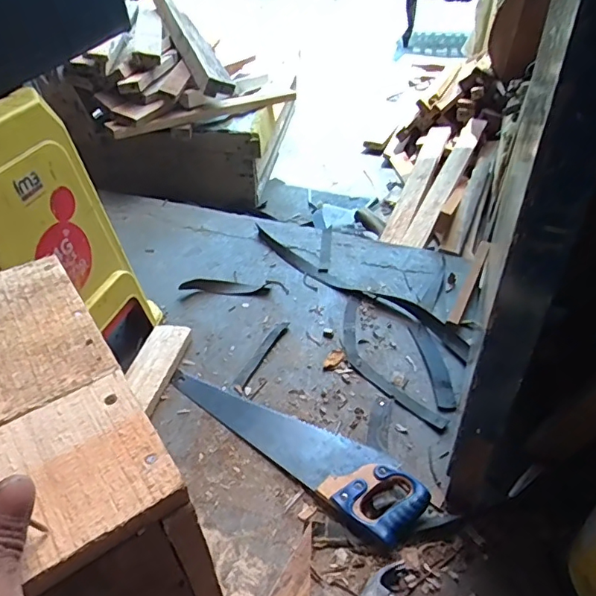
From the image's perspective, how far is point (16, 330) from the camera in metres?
0.34

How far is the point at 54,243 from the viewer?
75.0 centimetres

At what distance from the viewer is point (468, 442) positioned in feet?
2.14

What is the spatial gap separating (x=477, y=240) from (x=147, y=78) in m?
0.94

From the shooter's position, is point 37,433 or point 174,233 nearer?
point 37,433

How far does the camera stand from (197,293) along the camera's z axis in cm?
108.7

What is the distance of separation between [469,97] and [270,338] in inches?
40.71

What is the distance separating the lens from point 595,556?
1.992ft

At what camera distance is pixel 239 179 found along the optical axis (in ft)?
4.91

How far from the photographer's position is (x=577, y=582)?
2.107 feet

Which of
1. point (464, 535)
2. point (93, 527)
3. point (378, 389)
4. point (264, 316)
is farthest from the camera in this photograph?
point (264, 316)

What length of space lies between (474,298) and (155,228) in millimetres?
772

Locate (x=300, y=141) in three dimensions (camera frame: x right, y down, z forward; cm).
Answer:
(1.1, -64.4, 207.8)

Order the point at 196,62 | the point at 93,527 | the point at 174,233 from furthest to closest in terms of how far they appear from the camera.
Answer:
the point at 196,62 → the point at 174,233 → the point at 93,527

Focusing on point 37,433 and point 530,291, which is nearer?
point 37,433

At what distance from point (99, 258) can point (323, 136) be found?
1.38 m

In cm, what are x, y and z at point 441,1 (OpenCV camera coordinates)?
(65.6, -135.8, 231.5)

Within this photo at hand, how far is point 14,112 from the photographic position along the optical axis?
2.182 ft

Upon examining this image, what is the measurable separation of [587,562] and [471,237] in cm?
79.6

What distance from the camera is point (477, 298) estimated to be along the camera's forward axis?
3.390 feet

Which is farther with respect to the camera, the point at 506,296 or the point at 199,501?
the point at 199,501

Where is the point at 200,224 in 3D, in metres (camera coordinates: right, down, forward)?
(-0.245, -0.185, 1.277)

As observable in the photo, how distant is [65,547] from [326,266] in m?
0.94
